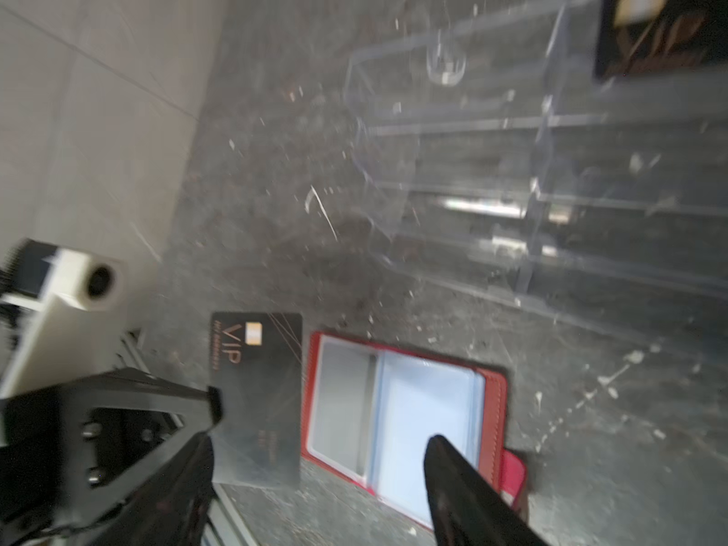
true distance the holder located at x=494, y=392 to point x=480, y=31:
24cm.
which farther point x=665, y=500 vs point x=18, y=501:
Point x=665, y=500.
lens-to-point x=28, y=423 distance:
13cm.
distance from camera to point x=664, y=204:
18cm.
